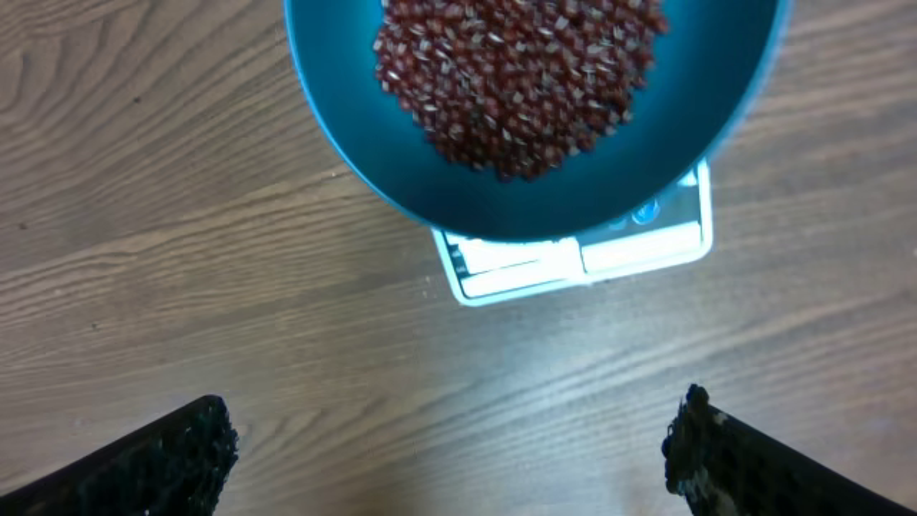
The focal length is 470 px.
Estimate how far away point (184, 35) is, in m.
0.268
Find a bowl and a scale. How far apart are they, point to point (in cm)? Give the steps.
Bowl: pixel (714, 52), depth: about 18.1 cm
Scale: pixel (656, 238), depth: about 26.4 cm
Difference in the image plane: about 7.0 cm
Depth difference = 26.4 - 18.1 = 8.3 cm
Total distance = sqrt(difference in the image plane^2 + depth difference^2) = sqrt(7.0^2 + 8.3^2) = 10.9 cm
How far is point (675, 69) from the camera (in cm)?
19.9
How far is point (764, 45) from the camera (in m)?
0.150
